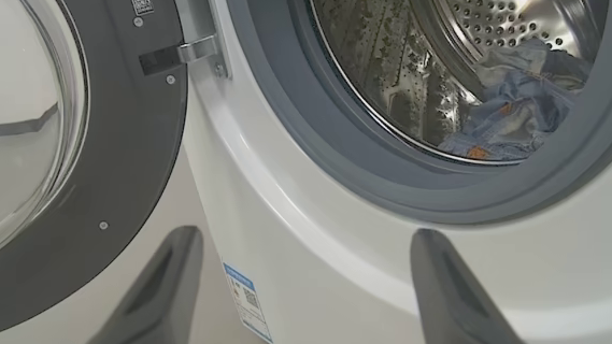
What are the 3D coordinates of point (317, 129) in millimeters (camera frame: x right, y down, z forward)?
(8, -37, 461)

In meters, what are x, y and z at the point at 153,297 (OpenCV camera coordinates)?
(-0.026, 0.021, 0.085)

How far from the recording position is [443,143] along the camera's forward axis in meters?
0.53

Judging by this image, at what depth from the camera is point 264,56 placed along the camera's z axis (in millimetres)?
459

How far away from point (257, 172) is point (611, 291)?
1.070 feet

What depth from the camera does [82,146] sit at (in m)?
0.45

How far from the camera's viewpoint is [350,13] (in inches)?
26.37

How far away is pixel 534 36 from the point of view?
0.64 m

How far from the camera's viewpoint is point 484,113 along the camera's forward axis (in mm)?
539

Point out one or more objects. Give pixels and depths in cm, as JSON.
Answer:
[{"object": "clothes", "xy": [513, 104], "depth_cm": 50.7}]

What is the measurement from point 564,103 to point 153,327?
1.538 ft

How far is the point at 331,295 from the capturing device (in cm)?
50.5

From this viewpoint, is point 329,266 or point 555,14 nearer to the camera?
point 329,266

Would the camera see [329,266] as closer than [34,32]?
No

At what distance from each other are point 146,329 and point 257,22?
40.6 cm

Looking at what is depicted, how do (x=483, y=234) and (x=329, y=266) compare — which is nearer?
(x=483, y=234)

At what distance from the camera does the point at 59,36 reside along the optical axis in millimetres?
416

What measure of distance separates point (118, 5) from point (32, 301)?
27.6cm
